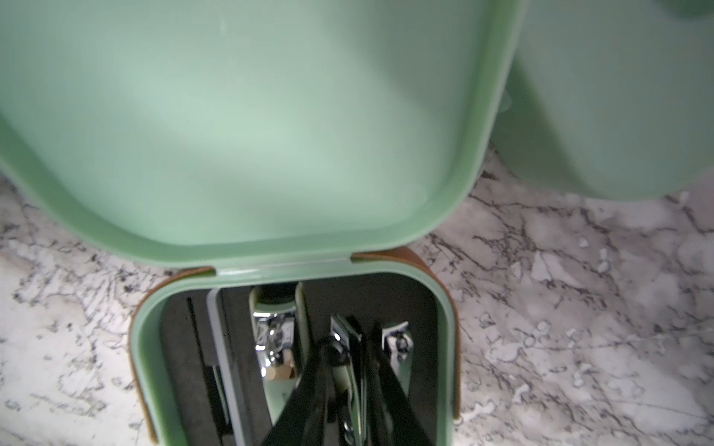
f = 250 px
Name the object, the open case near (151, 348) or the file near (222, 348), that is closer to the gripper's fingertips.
file
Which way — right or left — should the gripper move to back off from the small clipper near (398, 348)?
left
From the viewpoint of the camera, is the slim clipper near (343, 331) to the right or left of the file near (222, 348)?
right
